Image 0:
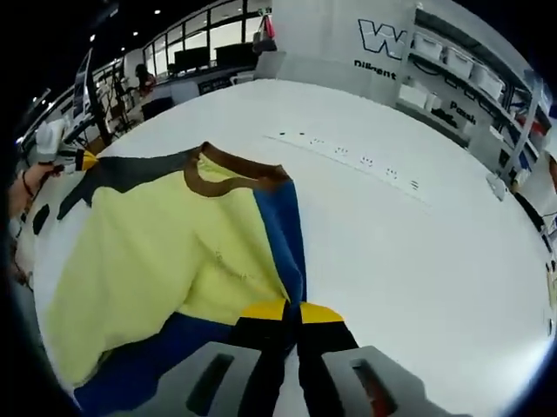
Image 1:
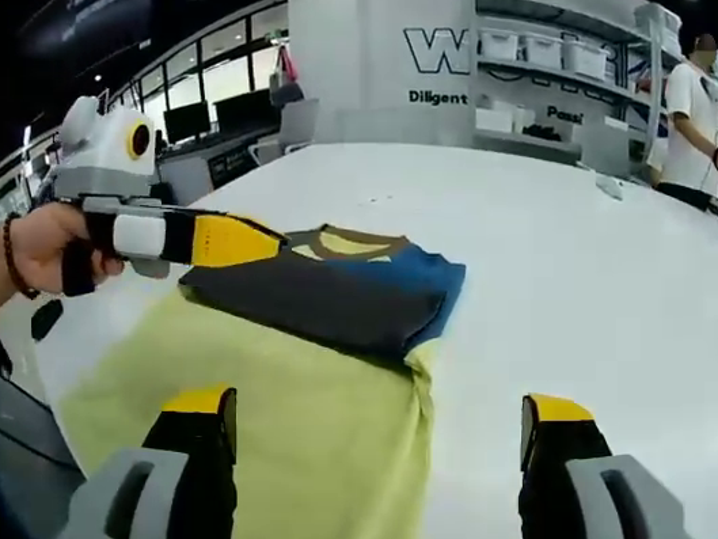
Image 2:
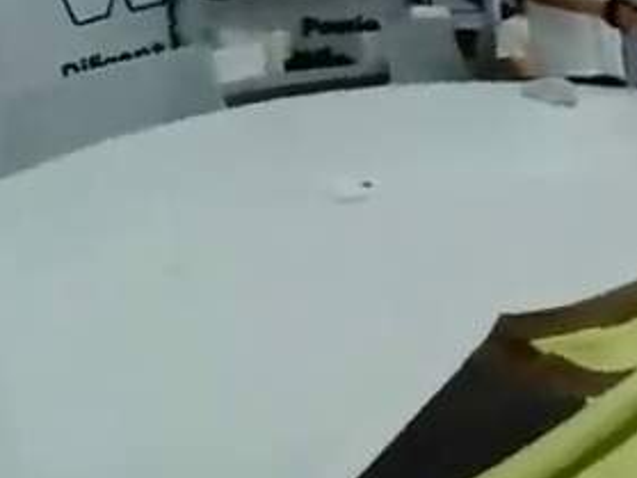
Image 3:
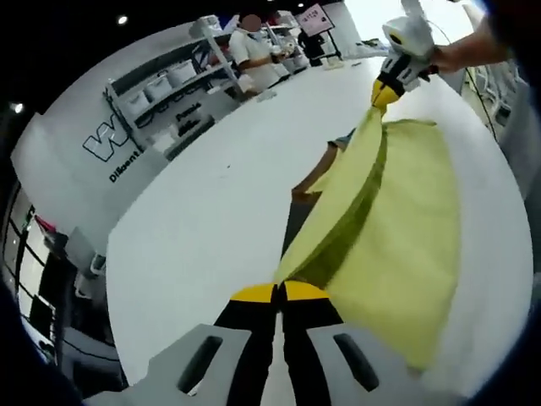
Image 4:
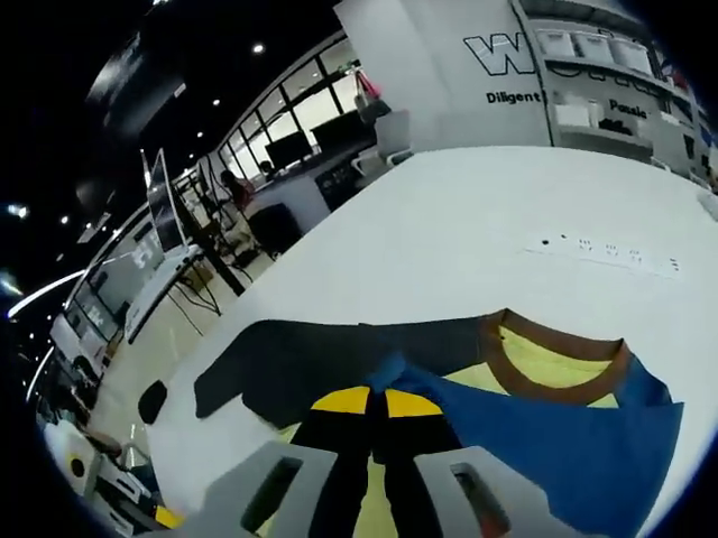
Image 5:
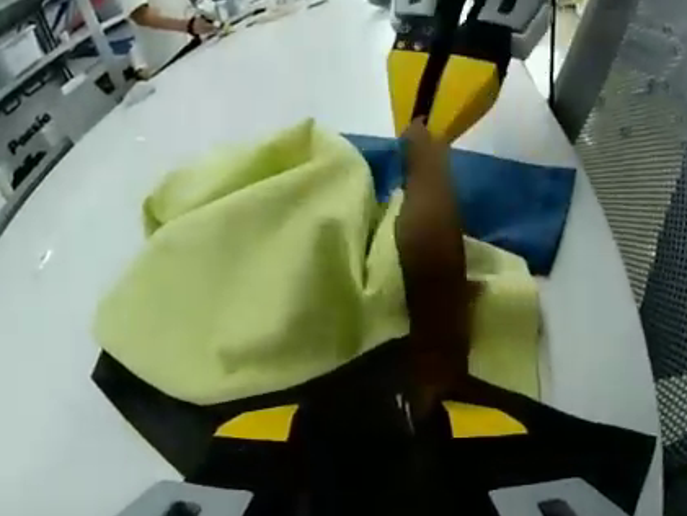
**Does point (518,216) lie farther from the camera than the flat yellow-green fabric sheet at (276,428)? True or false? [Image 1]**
True

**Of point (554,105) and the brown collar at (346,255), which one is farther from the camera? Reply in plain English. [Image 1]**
Of the pair the brown collar at (346,255) and point (554,105), the one farther out is point (554,105).

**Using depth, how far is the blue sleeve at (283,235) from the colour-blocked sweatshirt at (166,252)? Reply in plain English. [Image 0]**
The direct distance between the blue sleeve at (283,235) and the colour-blocked sweatshirt at (166,252) works out to 3.6 in.

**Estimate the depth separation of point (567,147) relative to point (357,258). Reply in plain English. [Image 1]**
Along the optical axis, point (567,147) lies beyond point (357,258) by 43.9 in.

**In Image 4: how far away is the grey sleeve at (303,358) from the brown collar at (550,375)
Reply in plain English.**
Between the brown collar at (550,375) and the grey sleeve at (303,358), the distance is 9.3 in.

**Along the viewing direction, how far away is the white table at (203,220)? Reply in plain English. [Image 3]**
The camera sees the white table at (203,220) at a depth of 11.8 in.

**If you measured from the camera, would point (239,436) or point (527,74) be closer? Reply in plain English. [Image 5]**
Looking at point (239,436) and point (527,74), what sits nearer the lens is point (239,436).

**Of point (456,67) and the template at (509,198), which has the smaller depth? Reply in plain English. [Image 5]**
Comparing point (456,67) with the template at (509,198), the nearer to the camera is point (456,67).

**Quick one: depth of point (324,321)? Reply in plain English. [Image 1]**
Point (324,321) has a depth from the camera of 10.5 in.

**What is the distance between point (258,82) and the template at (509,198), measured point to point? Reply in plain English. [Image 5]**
Between point (258,82) and the template at (509,198), the distance is 17.0 in.

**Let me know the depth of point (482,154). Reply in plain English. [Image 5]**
The distance between the lens and point (482,154) is 8.3 in.

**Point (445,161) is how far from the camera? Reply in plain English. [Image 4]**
Seen from the camera, point (445,161) lies at a depth of 25.4 in.

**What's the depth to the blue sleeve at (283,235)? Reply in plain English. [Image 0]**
In camera coordinates, the blue sleeve at (283,235) has a depth of 5.2 in.

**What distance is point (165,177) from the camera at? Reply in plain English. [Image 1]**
Point (165,177) lies at roughly 78.9 in from the camera.

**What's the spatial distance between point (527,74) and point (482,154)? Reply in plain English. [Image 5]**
distance from point (527,74) to point (482,154) is roughly 6.5 in

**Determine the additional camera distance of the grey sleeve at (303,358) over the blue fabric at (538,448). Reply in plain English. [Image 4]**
Along the optical axis, the grey sleeve at (303,358) lies beyond the blue fabric at (538,448) by 5.8 in.

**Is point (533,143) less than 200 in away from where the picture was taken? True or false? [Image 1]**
True

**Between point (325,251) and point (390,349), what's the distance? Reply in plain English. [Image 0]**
The estimated distance from point (390,349) to point (325,251) is 4.0 in.

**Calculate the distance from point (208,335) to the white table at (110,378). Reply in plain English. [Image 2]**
The vector from point (208,335) to the white table at (110,378) has a length of 2.3 in.

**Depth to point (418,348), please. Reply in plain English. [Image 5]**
Point (418,348) sits 4.9 in from the camera.

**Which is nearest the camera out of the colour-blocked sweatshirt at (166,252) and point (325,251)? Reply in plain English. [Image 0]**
Of the colour-blocked sweatshirt at (166,252) and point (325,251), the lower depth value goes to the colour-blocked sweatshirt at (166,252).

